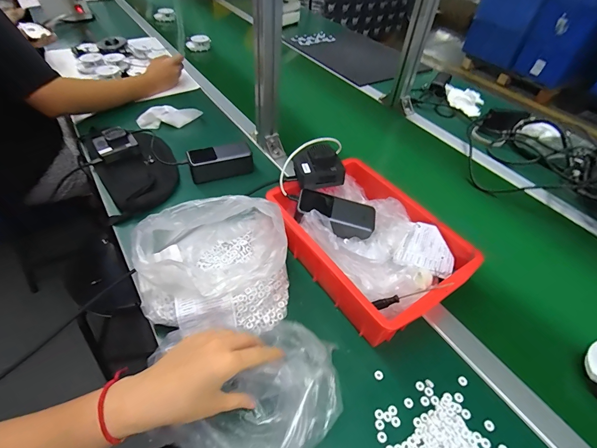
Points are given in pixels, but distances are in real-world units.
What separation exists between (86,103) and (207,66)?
0.485 meters

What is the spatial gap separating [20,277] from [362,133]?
139.9cm

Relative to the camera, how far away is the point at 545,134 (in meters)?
0.882

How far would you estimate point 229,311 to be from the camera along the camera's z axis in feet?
1.453

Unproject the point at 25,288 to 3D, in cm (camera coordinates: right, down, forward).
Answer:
(-105.3, 25.0, 125.5)

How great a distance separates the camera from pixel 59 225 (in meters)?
1.241

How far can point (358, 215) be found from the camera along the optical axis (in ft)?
1.762

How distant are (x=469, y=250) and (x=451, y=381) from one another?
0.186 metres

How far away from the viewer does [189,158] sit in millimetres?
643

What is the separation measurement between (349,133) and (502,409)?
3.009 ft

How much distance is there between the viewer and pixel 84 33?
124.2cm

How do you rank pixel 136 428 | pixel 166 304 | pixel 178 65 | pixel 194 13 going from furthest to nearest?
pixel 194 13 → pixel 178 65 → pixel 166 304 → pixel 136 428

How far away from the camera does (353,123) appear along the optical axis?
1.121 metres

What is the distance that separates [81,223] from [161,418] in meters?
1.176

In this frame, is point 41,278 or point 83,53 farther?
point 41,278

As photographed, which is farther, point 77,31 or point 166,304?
point 77,31

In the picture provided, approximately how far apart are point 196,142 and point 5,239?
1.018 metres

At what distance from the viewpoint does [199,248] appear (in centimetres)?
48.7

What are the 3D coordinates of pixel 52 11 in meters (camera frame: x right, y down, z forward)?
(-0.902, -0.780, 1.191)

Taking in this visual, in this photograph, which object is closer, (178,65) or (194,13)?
(178,65)

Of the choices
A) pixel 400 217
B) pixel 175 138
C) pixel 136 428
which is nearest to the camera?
pixel 136 428

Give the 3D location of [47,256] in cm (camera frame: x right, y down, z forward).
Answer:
(-94.8, 12.4, 123.0)

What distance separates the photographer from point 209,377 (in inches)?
13.08
